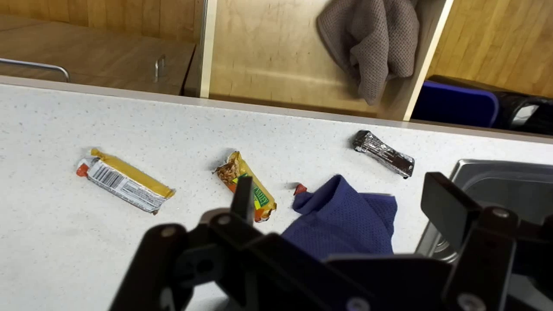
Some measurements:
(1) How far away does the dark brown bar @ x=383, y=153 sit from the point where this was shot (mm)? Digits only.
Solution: 478
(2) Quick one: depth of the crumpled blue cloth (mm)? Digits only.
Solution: 501
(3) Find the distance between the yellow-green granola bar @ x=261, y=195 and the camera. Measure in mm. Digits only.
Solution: 472
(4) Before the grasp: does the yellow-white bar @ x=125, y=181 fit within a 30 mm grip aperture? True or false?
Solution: False
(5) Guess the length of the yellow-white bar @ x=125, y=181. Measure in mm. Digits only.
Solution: 119
